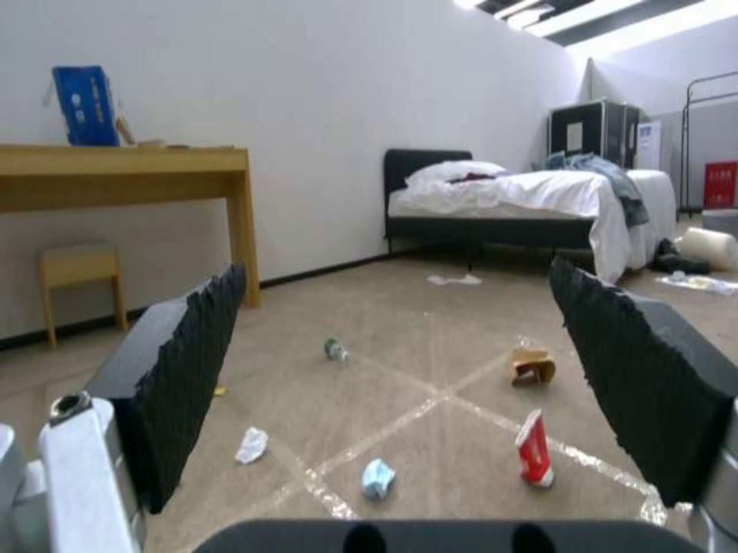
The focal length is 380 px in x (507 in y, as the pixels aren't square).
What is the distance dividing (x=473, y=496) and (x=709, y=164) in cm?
612.3

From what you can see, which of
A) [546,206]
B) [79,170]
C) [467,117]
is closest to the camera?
[79,170]

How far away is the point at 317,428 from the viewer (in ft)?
3.79

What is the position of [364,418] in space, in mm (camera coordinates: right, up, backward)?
(-19, -338, -1191)

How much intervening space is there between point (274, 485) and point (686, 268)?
282.0 centimetres

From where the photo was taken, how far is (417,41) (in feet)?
12.79

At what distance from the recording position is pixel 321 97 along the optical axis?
3.22 meters

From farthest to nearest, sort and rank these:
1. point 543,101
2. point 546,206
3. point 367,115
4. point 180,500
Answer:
point 543,101, point 367,115, point 546,206, point 180,500

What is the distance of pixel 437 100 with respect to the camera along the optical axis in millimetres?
4138

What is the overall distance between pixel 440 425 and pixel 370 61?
3.05 m

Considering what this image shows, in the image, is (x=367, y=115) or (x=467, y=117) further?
(x=467, y=117)

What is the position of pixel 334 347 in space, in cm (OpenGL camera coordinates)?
(-15.0, -22.7, -160.3)

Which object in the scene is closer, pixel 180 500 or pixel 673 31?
pixel 180 500

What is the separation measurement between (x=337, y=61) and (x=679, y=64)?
5.19m

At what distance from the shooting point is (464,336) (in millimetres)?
1750

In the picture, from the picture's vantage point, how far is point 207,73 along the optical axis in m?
2.62

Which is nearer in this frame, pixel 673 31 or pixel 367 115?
pixel 367 115

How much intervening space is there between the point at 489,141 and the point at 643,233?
8.291 ft

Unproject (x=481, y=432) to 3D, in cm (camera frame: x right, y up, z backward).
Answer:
(32.2, -33.7, -107.9)

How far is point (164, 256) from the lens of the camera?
2.53m

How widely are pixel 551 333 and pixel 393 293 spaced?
109.2 cm

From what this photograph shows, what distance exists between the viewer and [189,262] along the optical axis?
2.63m

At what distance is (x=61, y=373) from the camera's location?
1682 millimetres
